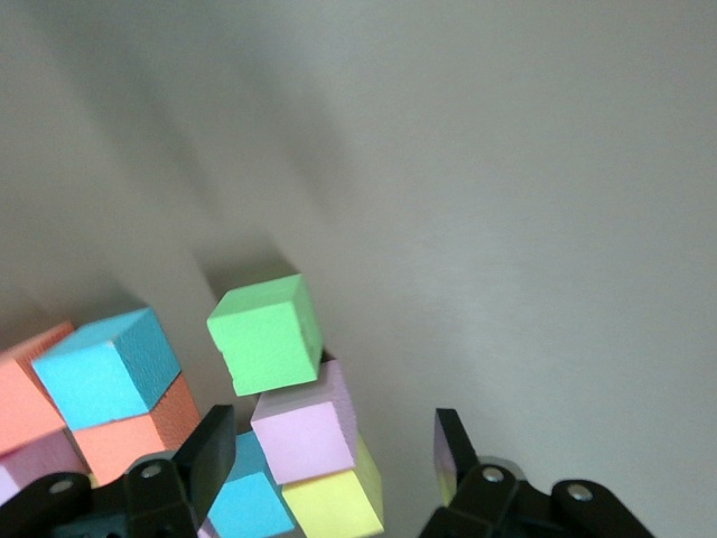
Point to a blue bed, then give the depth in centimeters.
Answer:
Blue bed not visible
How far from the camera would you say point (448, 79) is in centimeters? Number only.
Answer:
28.9
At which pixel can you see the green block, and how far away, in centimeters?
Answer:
(268, 334), 27.8 cm
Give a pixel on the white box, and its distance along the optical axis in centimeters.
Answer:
Not in the image
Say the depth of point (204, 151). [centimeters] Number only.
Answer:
30.4
